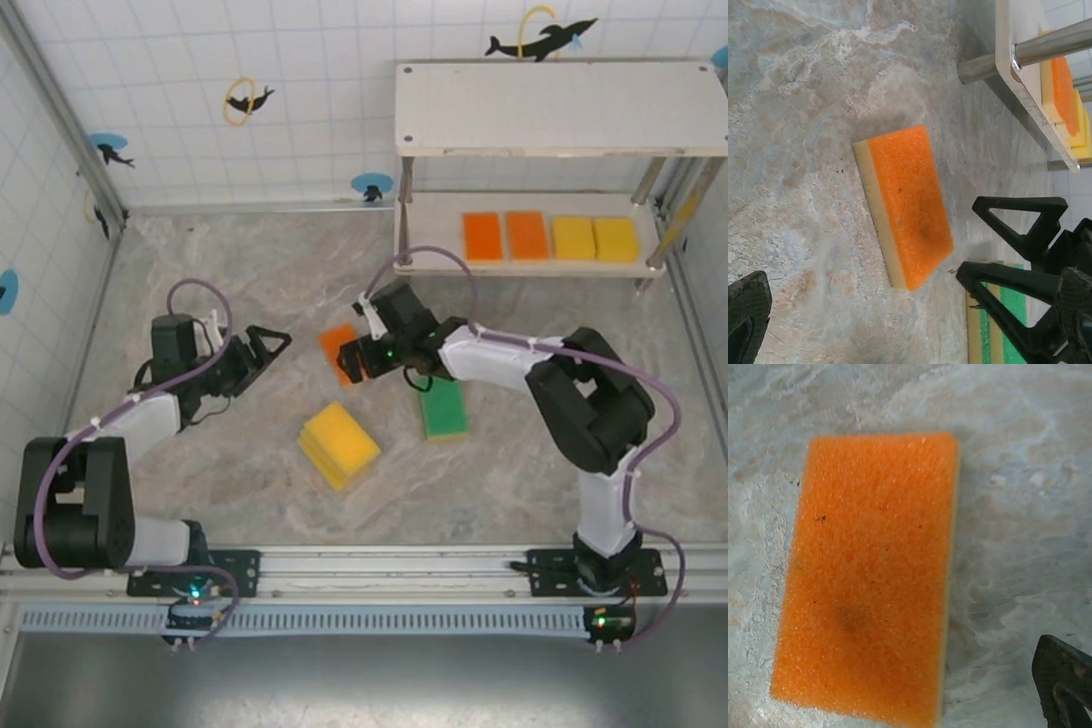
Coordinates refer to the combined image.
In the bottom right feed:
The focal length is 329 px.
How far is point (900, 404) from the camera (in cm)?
16.7
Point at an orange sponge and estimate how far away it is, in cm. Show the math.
Position in the image: (870, 576)
Opposite edges: (852, 714), (892, 435)
Apparent span = sqrt((892 - 852)**2 + (714 - 435)**2) = 282 px
Real span ~ 11.2 cm
Distance = focal length * real span / apparent span = 329 * 11.2 / 282 = 13.1 cm
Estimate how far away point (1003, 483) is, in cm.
14.4
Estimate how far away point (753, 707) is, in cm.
15.3
